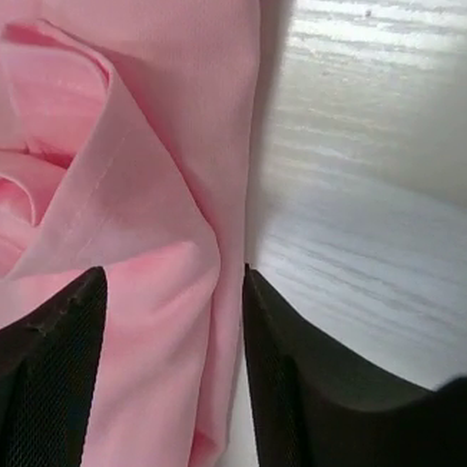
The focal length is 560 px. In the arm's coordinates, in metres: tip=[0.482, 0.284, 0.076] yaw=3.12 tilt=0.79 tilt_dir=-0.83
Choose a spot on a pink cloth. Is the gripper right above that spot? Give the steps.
Pink cloth: pixel (78, 3)
Going straight down, the gripper lands at: (269, 221)
Gap right in the image ~ -0.061 m
Gap up in the image ~ 0.070 m
Image right, in the arm's axes = (cos(yaw), sin(yaw)) = (cos(3.12), sin(3.12)) = (-1.000, 0.022)
Image up, in the arm's axes = (-sin(yaw), cos(yaw)) = (-0.022, -1.000)
Move = gap right * image right + gap up * image up = -0.061 * (-1.000, 0.022) + 0.070 * (-0.022, -1.000) = (0.059, -0.071) m
Target = tip + move = (0.482, 0.284) + (0.059, -0.071) = (0.541, 0.213) m
Length of the move = sqrt(0.059**2 + (-0.071)**2) = 0.092 m
Lined up (within 0.02 m)? 0.092 >= 0.02, so no
